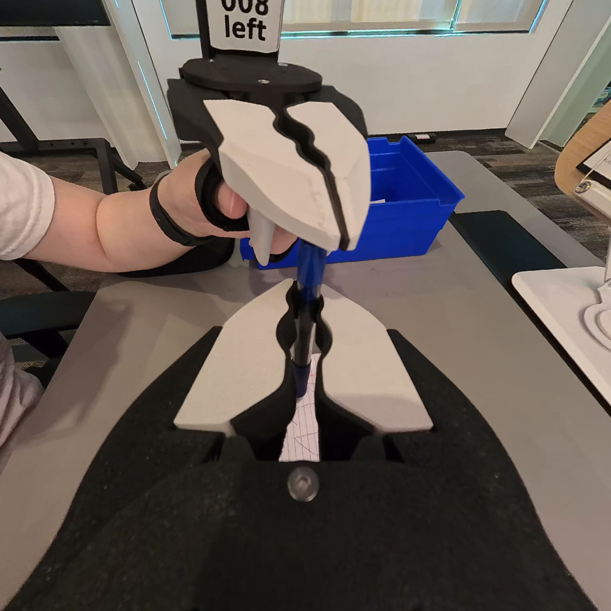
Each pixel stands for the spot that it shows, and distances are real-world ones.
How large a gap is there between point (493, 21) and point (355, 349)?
345.9cm

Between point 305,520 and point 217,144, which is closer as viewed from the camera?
point 305,520

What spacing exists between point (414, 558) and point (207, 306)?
342 millimetres

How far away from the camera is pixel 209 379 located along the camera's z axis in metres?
0.07

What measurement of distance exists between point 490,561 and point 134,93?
2.89m

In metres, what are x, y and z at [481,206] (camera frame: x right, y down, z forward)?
(0.338, -0.191, 0.493)

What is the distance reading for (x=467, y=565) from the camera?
40mm

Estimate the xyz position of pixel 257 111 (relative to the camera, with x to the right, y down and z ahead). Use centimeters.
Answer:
(-2.0, -8.3, 11.0)

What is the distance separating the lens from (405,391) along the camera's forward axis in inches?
2.80

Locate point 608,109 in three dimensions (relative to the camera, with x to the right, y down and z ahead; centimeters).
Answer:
(31.3, -20.3, 26.5)

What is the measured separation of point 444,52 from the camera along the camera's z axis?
7.099ft

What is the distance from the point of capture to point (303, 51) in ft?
6.73

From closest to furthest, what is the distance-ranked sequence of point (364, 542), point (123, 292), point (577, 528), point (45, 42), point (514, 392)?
point (364, 542) → point (577, 528) → point (514, 392) → point (123, 292) → point (45, 42)

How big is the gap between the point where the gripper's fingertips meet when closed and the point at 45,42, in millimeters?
3153

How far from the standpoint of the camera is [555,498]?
214mm

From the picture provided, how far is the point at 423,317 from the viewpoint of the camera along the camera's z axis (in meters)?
0.33

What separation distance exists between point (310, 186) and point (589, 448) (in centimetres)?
34.8

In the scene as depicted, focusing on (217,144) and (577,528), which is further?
(577,528)

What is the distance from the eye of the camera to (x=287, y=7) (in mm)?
1905

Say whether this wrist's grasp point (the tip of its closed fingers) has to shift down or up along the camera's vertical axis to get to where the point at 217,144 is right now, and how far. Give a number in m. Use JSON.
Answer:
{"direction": "up", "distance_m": 0.047}

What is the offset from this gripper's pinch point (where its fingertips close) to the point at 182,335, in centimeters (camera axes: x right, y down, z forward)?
(-15.1, 4.8, 17.5)

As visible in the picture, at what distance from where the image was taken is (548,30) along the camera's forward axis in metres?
2.14

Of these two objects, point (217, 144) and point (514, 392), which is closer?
point (217, 144)

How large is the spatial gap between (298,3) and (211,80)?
2.79 metres

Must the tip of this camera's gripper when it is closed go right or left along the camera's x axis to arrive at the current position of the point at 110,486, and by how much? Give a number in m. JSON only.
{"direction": "left", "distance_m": 0.038}

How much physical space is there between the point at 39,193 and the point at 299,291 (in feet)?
1.18

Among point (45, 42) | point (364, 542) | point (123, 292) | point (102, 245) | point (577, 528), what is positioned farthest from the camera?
point (45, 42)
